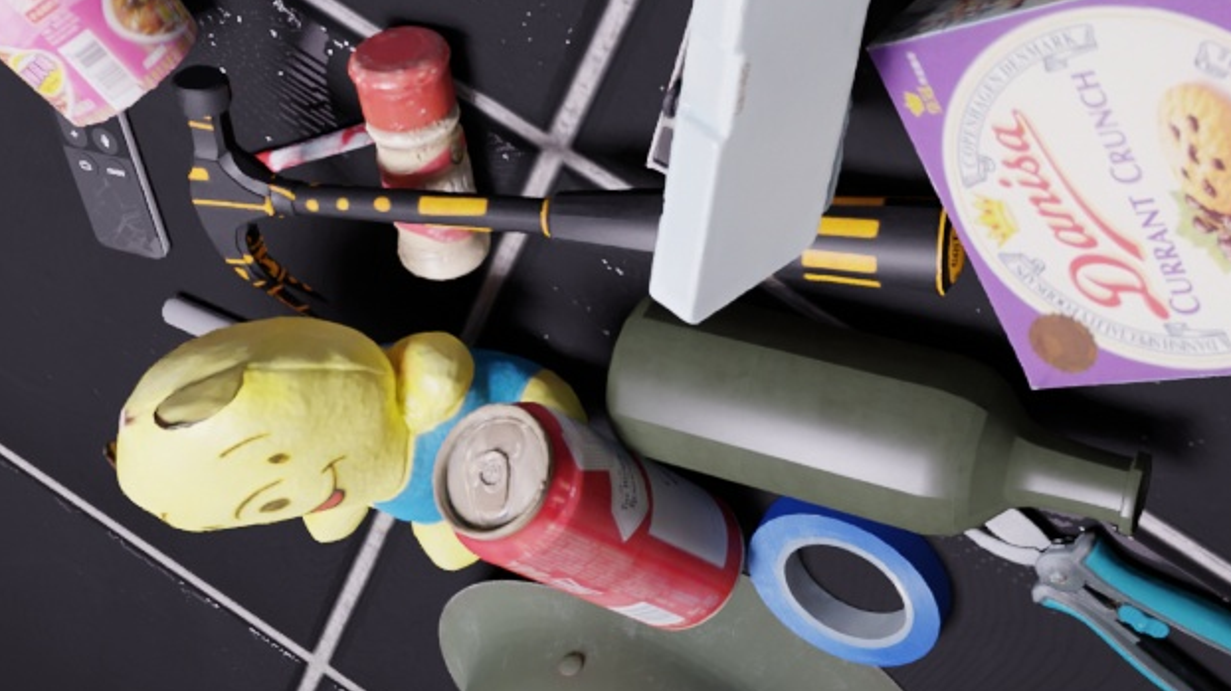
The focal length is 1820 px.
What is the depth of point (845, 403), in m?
0.676
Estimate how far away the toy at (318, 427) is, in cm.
80.7
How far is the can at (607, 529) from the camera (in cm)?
77.7
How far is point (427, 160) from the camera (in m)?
0.741
